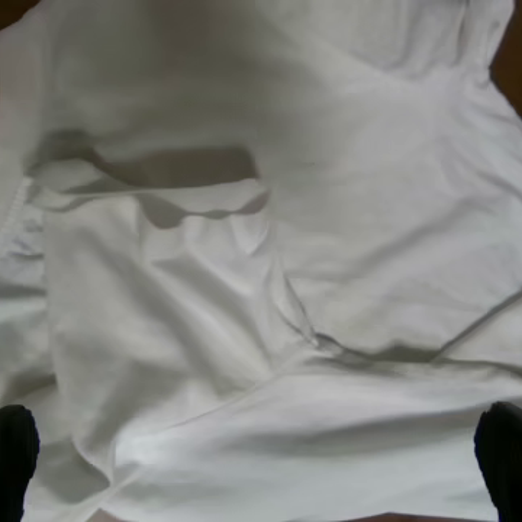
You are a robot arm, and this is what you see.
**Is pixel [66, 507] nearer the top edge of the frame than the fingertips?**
no

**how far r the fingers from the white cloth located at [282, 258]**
18.8 centimetres

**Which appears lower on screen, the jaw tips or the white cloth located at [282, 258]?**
the jaw tips

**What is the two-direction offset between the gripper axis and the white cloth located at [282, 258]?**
1.4 centimetres to the right / 4.9 centimetres down

